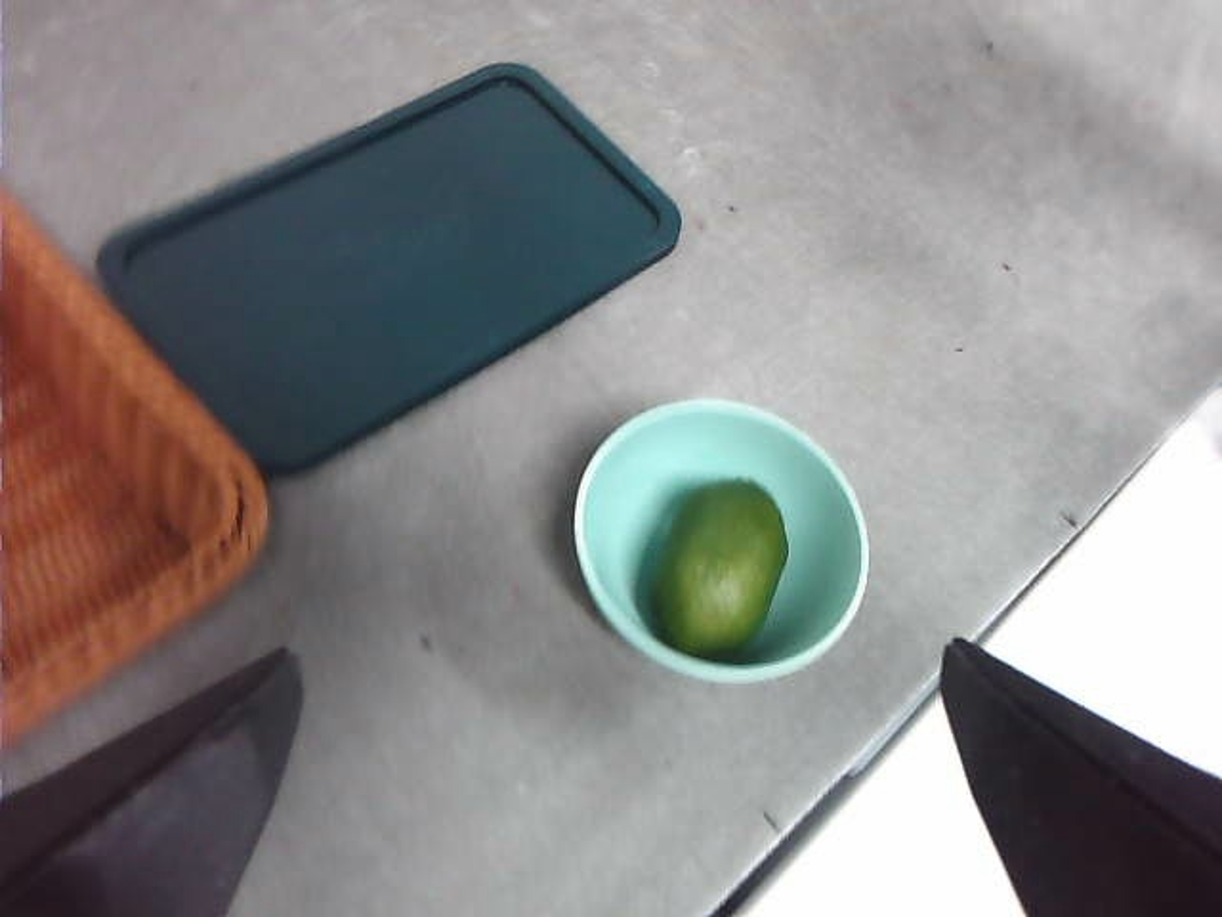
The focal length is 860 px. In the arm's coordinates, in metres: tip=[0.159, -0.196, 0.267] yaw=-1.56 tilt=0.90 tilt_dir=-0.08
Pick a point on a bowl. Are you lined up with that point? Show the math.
Bowl: pixel (623, 486)
Spot straight below the gripper: (554, 866)
Gap right in the picture ≈ 0.023 m
Gap up in the picture ≈ 0.150 m
Picture right, in the arm's axes = (cos(yaw), sin(yaw)) = (cos(-1.56), sin(-1.56)) = (0.011, -1.000)
Picture up, in the arm's axes = (-sin(yaw), cos(yaw)) = (1.000, 0.011)
Move = gap right * picture right + gap up * picture up = 0.023 * (0.011, -1.000) + 0.150 * (1.000, 0.011) = (0.150, -0.021) m
Goal = tip + move = (0.159, -0.196) + (0.150, -0.021) = (0.309, -0.217) m
Length of the move = sqrt(0.150^2 + (-0.021)^2) = 0.151 m
Lined up (within 0.02 m)? 0.151 >= 0.02, so no
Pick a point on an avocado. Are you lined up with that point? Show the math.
Avocado: pixel (718, 566)
Spot straight below the gripper: (554, 866)
Gap right in the picture ≈ 0.060 m
Gap up in the picture ≈ 0.104 m
Picture right, in the arm's axes = (cos(yaw), sin(yaw)) = (cos(-1.56), sin(-1.56)) = (0.011, -1.000)
Picture up, in the arm's axes = (-sin(yaw), cos(yaw)) = (1.000, 0.011)
Move = gap right * picture right + gap up * picture up = 0.060 * (0.011, -1.000) + 0.104 * (1.000, 0.011) = (0.105, -0.059) m
Goal = tip + move = (0.159, -0.196) + (0.105, -0.059) = (0.264, -0.255) m
Length of the move = sqrt(0.105^2 + (-0.059)^2) = 0.120 m
Lined up (within 0.02 m)? 0.120 >= 0.02, so no
